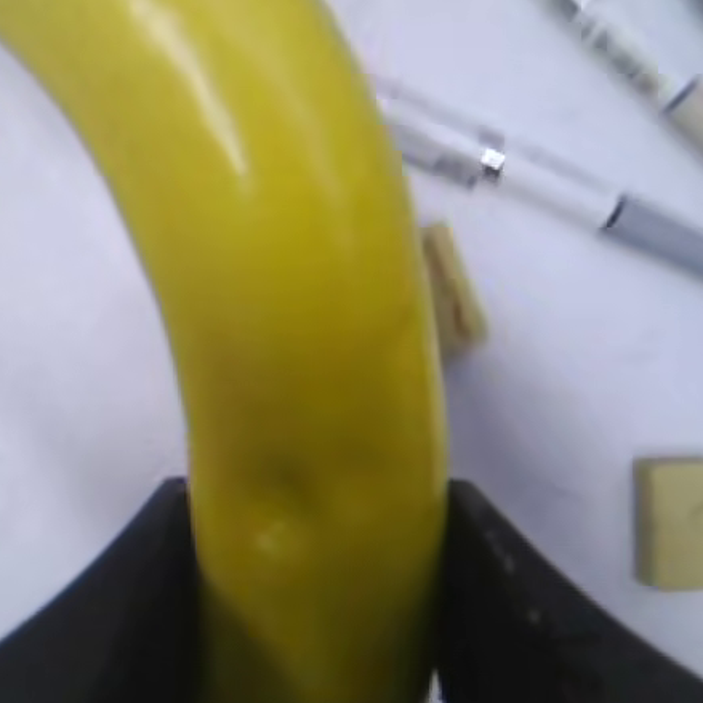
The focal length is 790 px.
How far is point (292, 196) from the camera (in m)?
0.078
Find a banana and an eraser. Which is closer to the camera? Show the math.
Banana: at (212, 90), depth ≈ 7.8 cm
Eraser: at (686, 540), depth ≈ 20.1 cm
Comparison: 7.8 < 20.1
Answer: banana
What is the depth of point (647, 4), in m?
0.206
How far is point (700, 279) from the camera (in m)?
0.209
